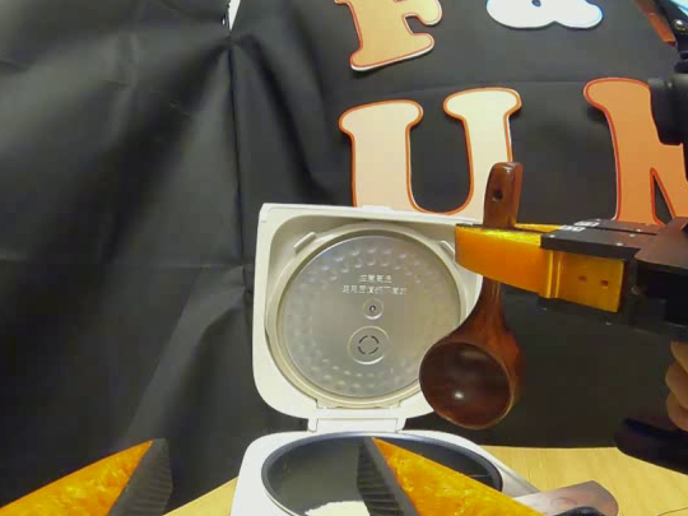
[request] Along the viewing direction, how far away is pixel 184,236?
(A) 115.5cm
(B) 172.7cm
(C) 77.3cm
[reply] C
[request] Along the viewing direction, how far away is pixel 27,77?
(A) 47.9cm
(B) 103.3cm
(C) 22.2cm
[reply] A
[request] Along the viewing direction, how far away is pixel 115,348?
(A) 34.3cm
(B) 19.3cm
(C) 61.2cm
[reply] C
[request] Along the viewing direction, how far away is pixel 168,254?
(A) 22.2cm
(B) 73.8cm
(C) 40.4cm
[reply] B
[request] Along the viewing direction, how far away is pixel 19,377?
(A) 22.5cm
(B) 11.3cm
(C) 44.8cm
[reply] C
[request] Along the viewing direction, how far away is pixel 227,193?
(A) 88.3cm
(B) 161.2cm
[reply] A
